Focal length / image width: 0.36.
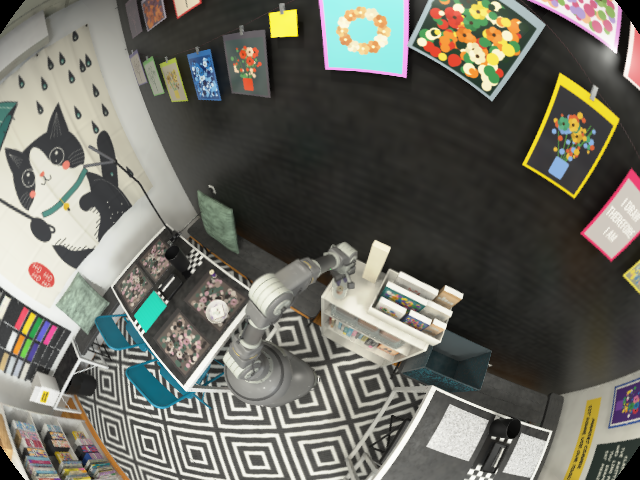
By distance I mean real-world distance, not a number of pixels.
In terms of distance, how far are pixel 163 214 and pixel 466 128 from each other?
2.60m

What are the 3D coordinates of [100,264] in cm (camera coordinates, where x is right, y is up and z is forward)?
(-213.7, -23.9, 149.4)

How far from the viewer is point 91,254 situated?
1.37 m

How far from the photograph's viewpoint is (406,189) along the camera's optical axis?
0.77 m

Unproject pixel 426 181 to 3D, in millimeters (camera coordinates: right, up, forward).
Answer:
(357, 196, 696)

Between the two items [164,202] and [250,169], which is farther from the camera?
[164,202]

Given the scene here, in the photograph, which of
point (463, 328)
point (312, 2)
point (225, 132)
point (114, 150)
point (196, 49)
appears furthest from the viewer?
point (114, 150)

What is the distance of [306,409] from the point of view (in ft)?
4.85

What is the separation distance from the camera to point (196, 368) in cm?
101.9

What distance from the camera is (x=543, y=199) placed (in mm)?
454

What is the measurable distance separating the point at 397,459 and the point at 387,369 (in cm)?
94.9

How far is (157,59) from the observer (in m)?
0.85

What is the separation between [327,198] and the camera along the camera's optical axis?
3.434ft

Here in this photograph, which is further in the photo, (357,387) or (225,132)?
(357,387)

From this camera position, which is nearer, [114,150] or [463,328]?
[463,328]

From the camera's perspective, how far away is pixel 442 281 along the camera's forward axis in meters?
1.00

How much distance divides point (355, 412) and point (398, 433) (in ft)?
1.69

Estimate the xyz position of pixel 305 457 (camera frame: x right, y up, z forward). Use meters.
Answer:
(-0.114, -1.707, 1.221)

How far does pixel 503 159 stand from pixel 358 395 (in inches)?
72.46

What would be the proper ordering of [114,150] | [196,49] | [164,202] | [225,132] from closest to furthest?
[196,49]
[225,132]
[114,150]
[164,202]

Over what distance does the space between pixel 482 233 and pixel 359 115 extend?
599 millimetres

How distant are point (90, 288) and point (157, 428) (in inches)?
57.00

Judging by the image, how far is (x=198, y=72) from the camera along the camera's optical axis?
2.545 ft
